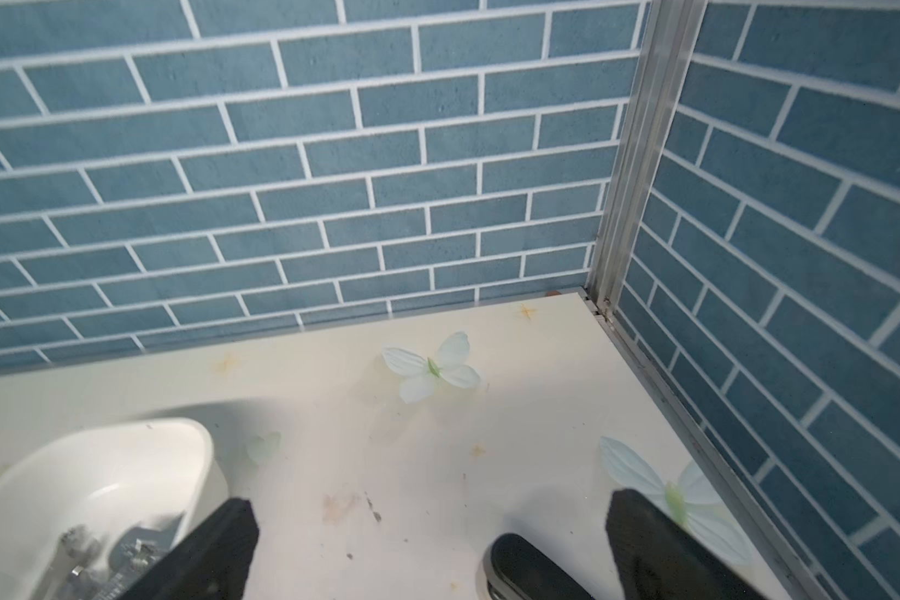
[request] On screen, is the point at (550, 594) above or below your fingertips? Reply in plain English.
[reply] The point at (550, 594) appears below the fingertips in the picture.
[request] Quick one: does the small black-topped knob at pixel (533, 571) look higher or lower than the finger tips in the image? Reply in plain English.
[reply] In the image, the small black-topped knob at pixel (533, 571) appears lower than the finger tips.
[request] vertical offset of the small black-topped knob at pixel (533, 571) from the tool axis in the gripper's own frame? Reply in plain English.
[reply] In the gripper's own frame, the vertical correction needed to align with the small black-topped knob at pixel (533, 571) is 14.5 centimetres down.
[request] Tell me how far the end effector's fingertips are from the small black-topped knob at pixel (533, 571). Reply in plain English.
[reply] The small black-topped knob at pixel (533, 571) lies roughly 17.2 centimetres from the fingertips.
